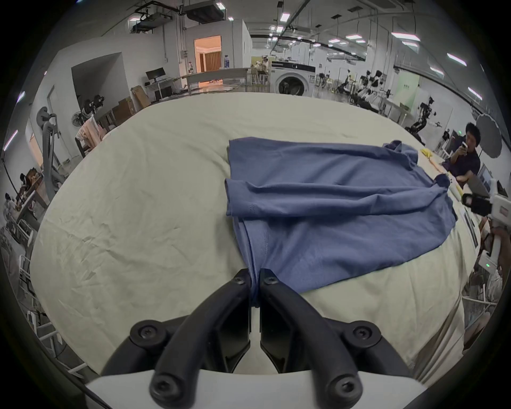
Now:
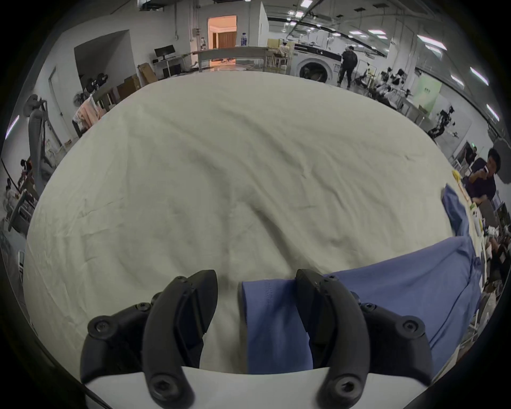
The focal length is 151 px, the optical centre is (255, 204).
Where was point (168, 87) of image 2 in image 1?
[167, 108]
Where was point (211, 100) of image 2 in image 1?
[201, 117]
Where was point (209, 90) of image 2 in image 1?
[199, 110]
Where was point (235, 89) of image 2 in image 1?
[218, 109]
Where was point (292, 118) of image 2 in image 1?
[253, 124]
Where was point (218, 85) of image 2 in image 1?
[205, 106]
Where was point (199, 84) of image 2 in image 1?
[191, 106]
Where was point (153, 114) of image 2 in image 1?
[161, 127]
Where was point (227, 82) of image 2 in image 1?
[212, 103]
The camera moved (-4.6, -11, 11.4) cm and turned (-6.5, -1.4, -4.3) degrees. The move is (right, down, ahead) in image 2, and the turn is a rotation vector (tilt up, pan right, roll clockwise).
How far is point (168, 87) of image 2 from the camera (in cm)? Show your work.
In image 1: (167, 108)
Lens distortion: too large to triangulate
Depth by eye ≈ 40.2 cm
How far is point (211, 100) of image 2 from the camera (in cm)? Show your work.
In image 1: (201, 117)
Lens distortion: too large to triangulate
Depth by eye ≈ 27.7 cm
